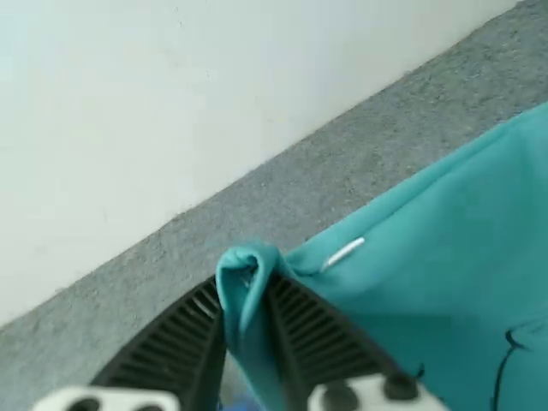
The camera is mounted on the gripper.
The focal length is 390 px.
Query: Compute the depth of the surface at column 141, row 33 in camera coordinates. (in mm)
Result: 359 mm
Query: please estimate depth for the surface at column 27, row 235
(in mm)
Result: 448 mm
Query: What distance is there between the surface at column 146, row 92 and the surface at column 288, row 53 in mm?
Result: 152 mm
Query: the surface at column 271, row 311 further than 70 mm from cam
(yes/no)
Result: Yes
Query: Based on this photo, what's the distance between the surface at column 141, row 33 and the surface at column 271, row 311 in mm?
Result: 335 mm
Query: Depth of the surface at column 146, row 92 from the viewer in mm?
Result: 392 mm
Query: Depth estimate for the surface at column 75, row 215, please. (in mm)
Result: 450 mm
